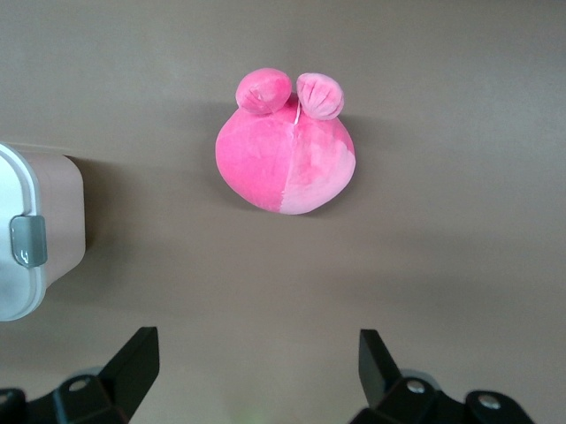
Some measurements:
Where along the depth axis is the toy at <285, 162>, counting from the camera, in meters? approximately 0.394 m
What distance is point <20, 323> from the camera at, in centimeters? approximately 61.8 cm
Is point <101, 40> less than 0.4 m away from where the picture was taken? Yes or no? no
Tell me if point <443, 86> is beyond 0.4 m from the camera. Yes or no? yes
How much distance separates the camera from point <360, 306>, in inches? approximately 22.7 in
